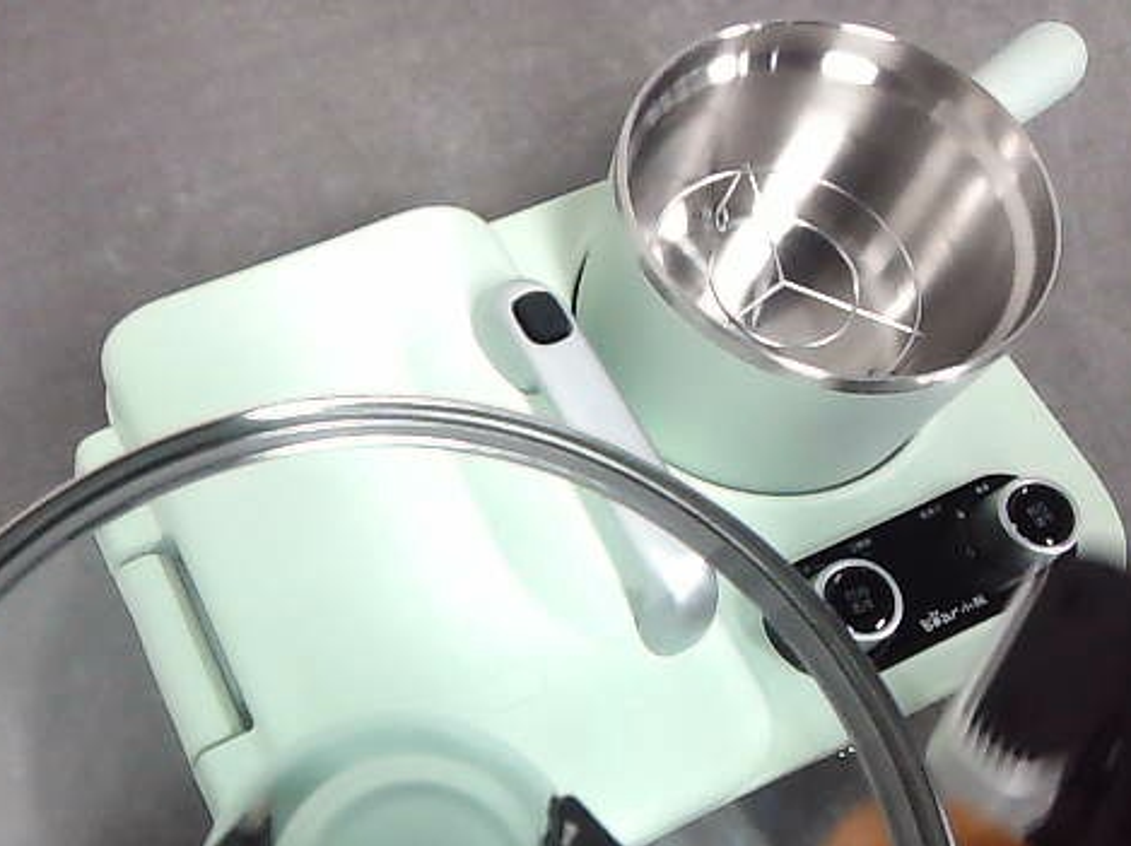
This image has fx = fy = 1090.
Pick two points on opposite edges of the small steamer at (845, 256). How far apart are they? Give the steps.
Actual span ≈ 15.8 cm
Opposite edges: (592, 254), (1055, 259)
Span in pixels = sqrt((1055 - 592)^2 + (259 - 254)^2) = 463 px
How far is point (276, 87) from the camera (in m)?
0.567
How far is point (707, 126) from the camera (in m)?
0.427
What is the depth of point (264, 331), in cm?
41.1
